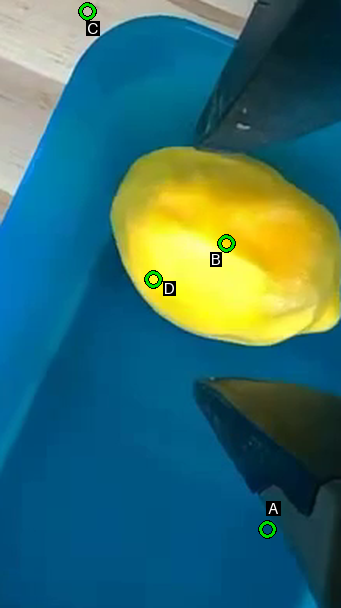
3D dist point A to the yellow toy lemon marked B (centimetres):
9.6
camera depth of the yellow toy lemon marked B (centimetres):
11.8
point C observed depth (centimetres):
17.3
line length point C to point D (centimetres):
10.8
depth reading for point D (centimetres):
12.8
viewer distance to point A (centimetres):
16.0
